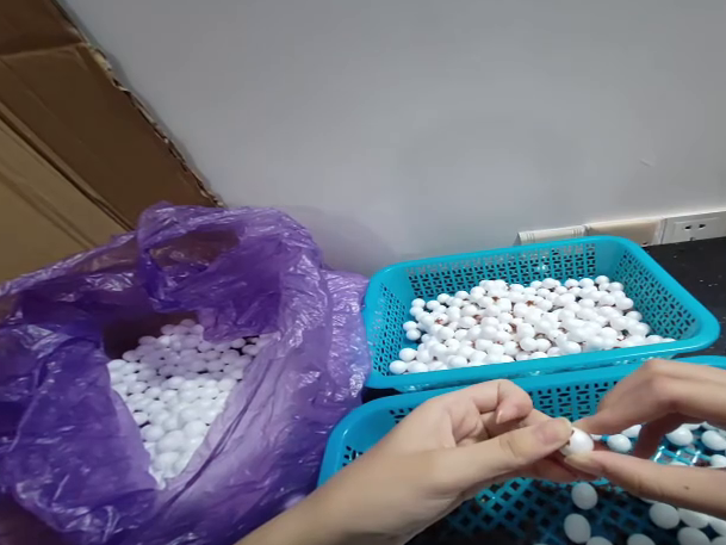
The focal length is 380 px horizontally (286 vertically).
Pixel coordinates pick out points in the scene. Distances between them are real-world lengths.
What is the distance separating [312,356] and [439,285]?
227 mm

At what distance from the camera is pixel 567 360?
27.0 centimetres

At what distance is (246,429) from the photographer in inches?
8.96

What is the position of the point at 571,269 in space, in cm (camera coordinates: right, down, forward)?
(23.2, -0.6, 38.7)

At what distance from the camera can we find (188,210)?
1.315 feet

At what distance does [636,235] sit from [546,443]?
0.410m

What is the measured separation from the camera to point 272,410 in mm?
230

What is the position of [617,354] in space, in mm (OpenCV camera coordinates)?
(197, 86, 256)

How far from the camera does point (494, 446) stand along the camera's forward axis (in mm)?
144

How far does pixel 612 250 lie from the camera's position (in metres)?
0.357

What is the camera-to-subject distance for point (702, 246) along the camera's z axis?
39.2cm

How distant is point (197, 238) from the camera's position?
18.39 inches

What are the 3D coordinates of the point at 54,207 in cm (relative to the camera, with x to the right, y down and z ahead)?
(-29.3, -8.4, 48.7)

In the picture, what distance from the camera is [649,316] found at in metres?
0.293

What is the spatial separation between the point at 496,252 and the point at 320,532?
344mm
